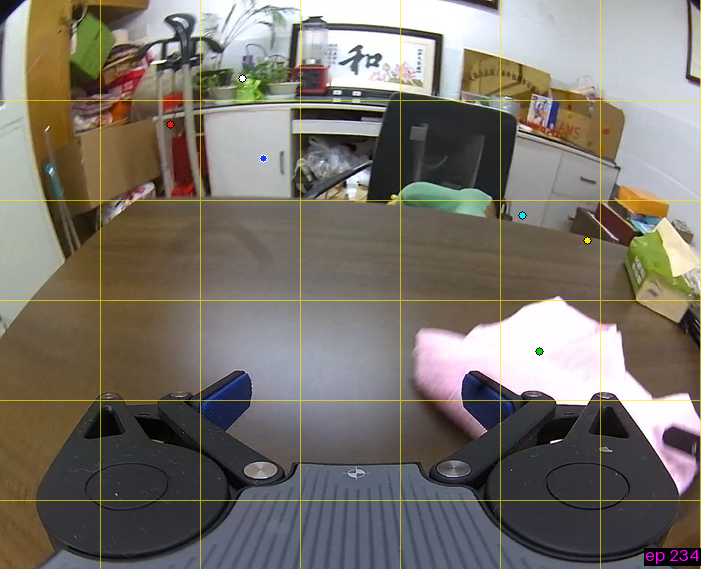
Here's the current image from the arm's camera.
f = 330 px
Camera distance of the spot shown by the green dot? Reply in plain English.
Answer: That's 8.5 inches.
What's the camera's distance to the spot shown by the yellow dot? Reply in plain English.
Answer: 17.8 inches from the camera.
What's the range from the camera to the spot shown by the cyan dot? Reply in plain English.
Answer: Its depth is about 54.2 inches.
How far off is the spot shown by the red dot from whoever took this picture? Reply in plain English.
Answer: Roughly 45.9 inches from the viewpoint.
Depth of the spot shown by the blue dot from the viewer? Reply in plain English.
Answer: Somewhere near 49.5 inches.
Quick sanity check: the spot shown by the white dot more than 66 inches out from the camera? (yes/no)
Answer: no
